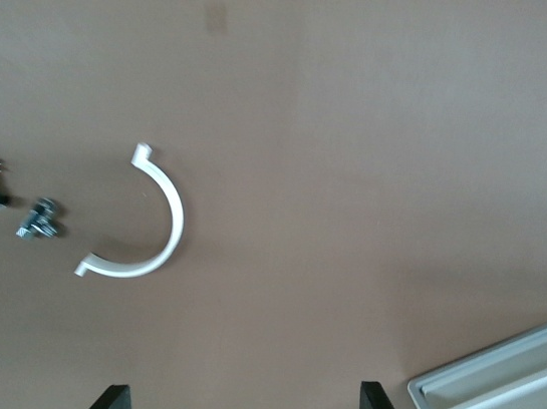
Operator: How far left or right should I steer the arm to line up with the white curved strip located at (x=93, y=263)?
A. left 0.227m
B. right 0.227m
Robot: A
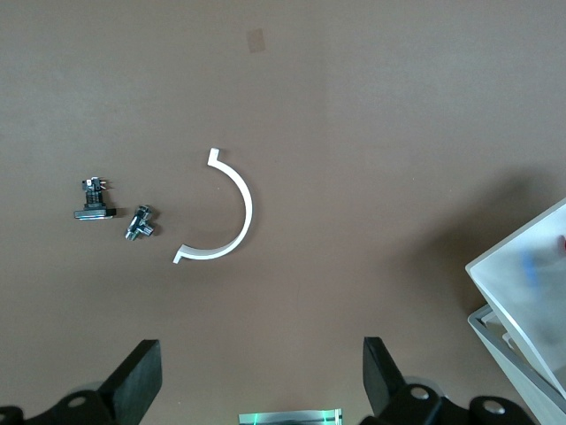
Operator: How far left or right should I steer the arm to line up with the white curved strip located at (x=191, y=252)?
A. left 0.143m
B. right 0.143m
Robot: A
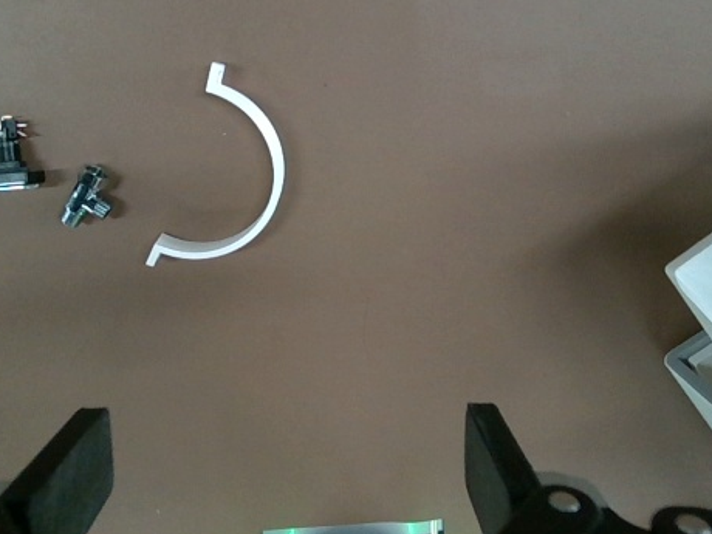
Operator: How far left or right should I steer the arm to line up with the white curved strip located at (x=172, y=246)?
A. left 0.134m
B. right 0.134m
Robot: A
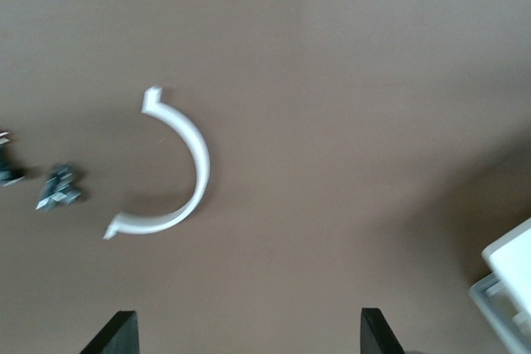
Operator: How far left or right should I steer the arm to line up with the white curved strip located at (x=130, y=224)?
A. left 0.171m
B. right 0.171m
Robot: A
